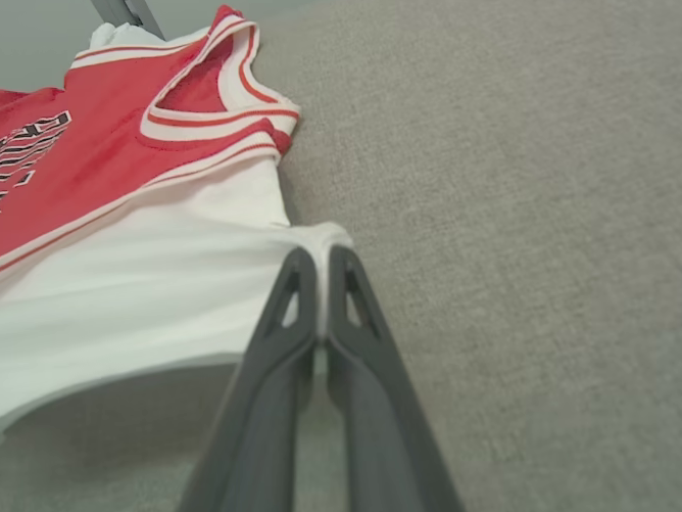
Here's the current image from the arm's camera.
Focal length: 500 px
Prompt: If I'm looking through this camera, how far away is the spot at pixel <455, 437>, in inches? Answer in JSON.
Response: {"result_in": 5.1}

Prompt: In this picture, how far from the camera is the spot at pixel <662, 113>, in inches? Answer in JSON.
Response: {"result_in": 7.3}

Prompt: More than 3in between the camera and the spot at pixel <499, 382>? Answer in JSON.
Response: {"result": true}

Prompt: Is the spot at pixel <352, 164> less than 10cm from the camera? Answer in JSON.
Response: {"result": false}

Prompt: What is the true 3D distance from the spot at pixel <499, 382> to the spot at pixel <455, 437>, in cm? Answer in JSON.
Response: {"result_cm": 2.0}

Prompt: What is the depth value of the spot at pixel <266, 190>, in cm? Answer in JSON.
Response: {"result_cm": 18.1}

